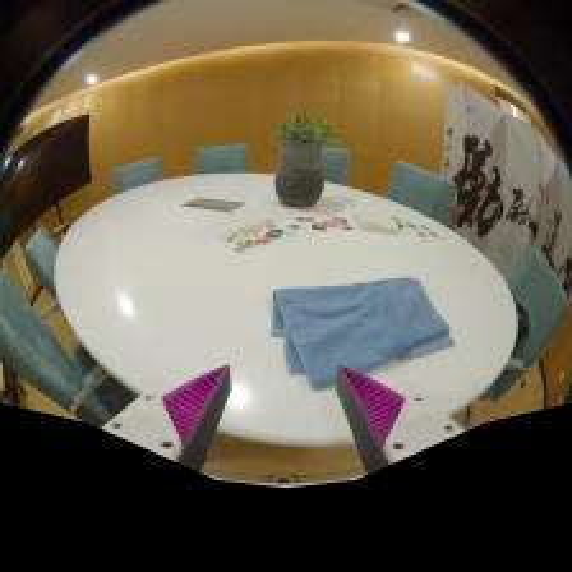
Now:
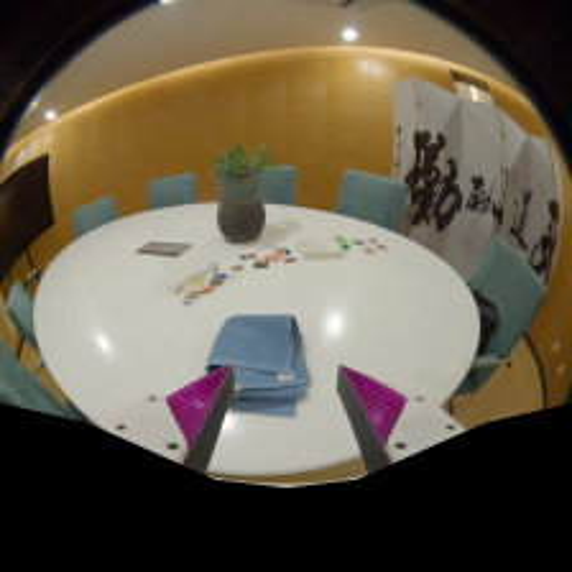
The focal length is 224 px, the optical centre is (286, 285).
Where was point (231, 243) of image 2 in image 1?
[286, 206]
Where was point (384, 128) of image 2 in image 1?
[434, 130]
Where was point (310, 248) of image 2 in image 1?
[368, 220]
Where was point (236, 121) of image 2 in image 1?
[289, 103]
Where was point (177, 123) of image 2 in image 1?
[228, 98]
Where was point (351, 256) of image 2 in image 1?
[405, 236]
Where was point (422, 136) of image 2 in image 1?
[471, 141]
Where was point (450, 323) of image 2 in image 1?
[495, 311]
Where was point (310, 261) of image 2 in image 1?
[367, 232]
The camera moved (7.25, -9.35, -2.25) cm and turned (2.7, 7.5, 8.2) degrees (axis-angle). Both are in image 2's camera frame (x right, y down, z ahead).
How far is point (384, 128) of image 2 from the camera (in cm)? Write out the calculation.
In image 1: (434, 130)
Lens distortion: too large to triangulate
Depth by eye: about 196.9 cm
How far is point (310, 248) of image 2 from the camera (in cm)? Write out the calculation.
In image 1: (368, 220)
Lens distortion: too large to triangulate
Depth by eye: about 79.4 cm
